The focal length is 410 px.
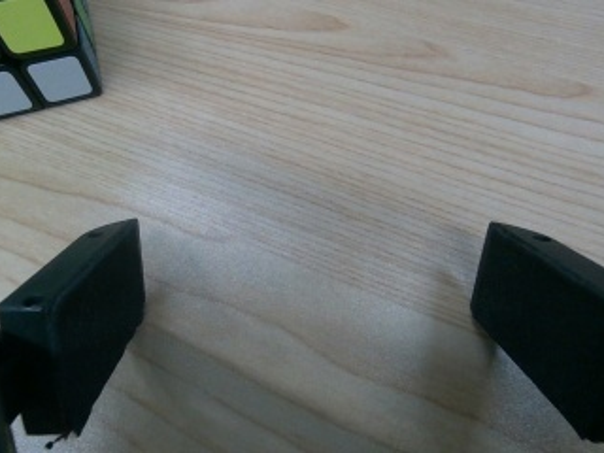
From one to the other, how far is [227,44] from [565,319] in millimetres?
127

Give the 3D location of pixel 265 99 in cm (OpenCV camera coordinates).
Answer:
(-1.2, -4.1, 13.1)

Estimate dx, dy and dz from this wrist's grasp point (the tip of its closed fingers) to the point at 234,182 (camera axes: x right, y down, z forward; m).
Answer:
(-0.018, -0.019, 0.003)

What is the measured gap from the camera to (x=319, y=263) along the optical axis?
0.348 ft

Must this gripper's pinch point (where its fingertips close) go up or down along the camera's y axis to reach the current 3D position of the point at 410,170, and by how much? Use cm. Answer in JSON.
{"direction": "up", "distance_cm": 2.3}

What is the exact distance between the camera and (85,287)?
0.062m

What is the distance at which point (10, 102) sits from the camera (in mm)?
116

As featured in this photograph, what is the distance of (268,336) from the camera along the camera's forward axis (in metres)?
0.096

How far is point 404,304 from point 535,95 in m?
0.087

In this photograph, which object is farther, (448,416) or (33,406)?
(448,416)

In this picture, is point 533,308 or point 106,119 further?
point 106,119

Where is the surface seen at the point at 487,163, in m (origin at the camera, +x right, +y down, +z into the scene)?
(0.054, -0.019, 0.125)

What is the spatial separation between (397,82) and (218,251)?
83mm

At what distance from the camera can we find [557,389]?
0.242 ft

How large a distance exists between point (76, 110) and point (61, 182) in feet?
0.089

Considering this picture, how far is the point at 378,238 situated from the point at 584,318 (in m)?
0.050

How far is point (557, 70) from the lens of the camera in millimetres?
145

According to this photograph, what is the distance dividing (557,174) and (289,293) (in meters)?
0.086

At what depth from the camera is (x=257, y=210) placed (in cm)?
11.2

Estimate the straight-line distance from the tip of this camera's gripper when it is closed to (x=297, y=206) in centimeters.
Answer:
1.2

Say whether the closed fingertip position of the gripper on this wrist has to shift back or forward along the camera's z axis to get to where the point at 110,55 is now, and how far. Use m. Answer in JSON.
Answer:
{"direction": "forward", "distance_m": 0.024}

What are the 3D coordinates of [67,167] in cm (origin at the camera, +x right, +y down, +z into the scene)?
(-6.9, -1.7, 11.4)

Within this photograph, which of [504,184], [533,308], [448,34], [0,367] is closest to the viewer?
[0,367]

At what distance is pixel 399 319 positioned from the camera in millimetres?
101

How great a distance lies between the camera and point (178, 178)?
0.378 feet

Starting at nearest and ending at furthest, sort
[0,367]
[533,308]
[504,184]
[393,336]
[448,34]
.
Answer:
1. [0,367]
2. [533,308]
3. [393,336]
4. [504,184]
5. [448,34]

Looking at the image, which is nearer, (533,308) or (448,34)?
(533,308)
